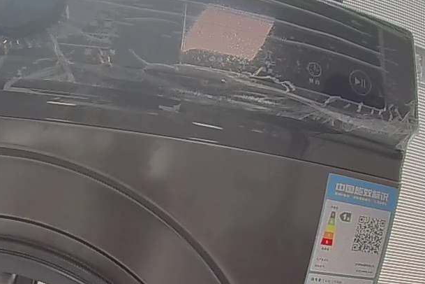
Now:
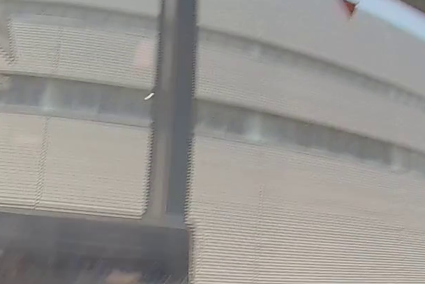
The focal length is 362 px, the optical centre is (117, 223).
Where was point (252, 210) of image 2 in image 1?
hidden
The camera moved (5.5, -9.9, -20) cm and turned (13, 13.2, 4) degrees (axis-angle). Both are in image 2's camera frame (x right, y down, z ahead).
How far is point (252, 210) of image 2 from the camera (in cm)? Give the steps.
Same point in image 1: hidden, so can't triangulate
Depth by eye ≈ 104.6 cm
